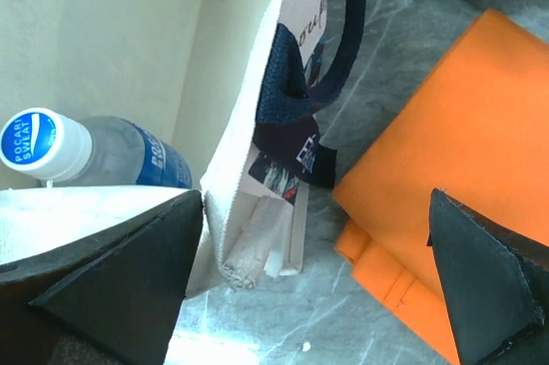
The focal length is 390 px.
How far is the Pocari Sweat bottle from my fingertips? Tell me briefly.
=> The straight-line distance between the gripper tips and the Pocari Sweat bottle is 4.8 inches.
